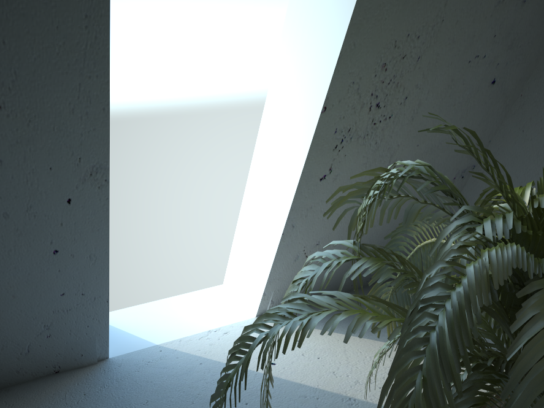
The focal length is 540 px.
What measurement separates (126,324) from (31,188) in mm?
1137

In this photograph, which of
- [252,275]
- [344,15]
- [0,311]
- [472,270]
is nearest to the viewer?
[472,270]

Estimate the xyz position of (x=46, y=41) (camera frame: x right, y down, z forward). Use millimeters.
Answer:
(-494, -357, 1199)

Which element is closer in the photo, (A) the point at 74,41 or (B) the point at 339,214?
(A) the point at 74,41

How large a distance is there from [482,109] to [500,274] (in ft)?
4.95

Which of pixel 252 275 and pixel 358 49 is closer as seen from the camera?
pixel 358 49

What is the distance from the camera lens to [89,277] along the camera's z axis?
70.5 inches

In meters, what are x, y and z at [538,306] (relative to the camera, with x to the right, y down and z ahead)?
(0.38, 0.15, 0.77)

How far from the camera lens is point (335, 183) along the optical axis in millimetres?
2032

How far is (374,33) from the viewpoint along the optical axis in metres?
1.60

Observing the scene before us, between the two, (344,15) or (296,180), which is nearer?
(344,15)

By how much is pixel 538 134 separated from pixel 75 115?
1698mm

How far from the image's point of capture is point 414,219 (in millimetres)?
1240

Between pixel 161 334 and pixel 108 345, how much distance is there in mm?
280

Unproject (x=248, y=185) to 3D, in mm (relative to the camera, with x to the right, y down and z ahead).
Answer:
(-99, -78, 2309)

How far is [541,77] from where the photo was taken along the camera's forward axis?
207 centimetres

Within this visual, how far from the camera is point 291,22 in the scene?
180 centimetres

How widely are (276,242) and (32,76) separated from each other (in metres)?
1.17

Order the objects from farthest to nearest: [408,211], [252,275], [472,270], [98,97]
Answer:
1. [252,275]
2. [98,97]
3. [408,211]
4. [472,270]

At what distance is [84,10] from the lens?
119 centimetres

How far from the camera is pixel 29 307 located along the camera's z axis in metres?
1.76

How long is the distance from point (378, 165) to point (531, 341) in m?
1.38

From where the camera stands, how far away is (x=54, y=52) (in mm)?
1222
